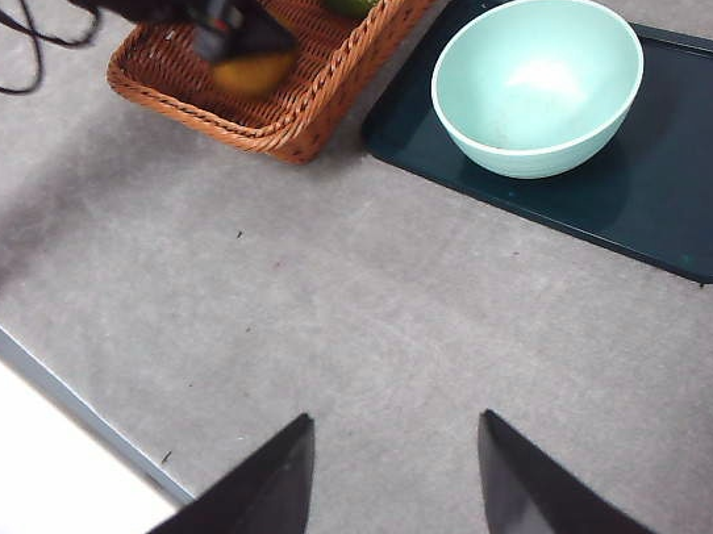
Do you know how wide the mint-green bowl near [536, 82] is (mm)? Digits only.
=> 120
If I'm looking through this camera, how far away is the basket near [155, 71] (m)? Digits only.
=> 0.477
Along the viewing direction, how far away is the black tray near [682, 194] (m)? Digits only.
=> 0.352
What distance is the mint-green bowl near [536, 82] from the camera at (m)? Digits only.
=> 0.401
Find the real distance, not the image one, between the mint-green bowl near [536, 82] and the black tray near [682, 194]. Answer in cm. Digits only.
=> 12.2
